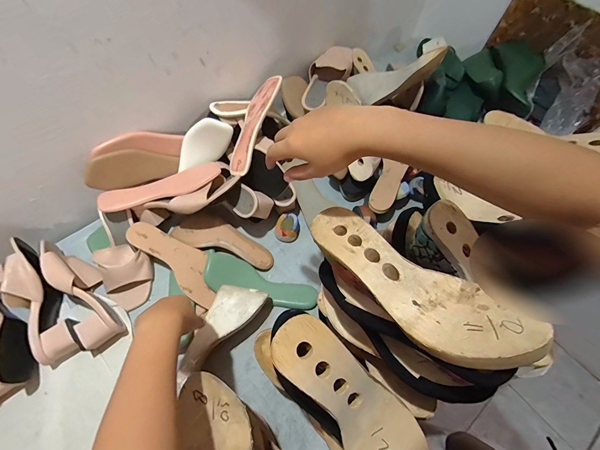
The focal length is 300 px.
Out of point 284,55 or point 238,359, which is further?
point 284,55

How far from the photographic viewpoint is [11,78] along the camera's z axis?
1.354 feet

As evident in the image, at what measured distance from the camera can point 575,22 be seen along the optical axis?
699mm

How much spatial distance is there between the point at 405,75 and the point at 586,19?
0.412m

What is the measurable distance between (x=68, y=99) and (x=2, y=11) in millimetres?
133

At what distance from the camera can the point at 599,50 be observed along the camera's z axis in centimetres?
67.3

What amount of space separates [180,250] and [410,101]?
2.198 feet

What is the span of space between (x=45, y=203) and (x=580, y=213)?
2.581ft

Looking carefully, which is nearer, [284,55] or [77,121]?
[77,121]

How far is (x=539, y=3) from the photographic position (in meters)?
0.740

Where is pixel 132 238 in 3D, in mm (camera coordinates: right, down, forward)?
(-330, 26, 593)

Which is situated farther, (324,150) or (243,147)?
(243,147)

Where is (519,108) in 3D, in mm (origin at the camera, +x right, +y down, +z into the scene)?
(540, -286, 739)

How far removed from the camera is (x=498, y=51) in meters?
0.793

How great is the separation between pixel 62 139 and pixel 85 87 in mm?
102

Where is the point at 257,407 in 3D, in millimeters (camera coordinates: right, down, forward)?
(-74, 318, 523)

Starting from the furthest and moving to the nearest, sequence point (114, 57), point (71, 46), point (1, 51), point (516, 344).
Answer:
1. point (114, 57)
2. point (71, 46)
3. point (1, 51)
4. point (516, 344)

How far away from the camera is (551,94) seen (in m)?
0.753

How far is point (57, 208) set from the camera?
0.603 m

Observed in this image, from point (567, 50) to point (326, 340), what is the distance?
0.888 metres

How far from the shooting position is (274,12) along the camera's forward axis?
0.631 meters

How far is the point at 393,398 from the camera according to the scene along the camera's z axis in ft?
1.092

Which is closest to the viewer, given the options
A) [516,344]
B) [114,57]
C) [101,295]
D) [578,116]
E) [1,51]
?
[516,344]
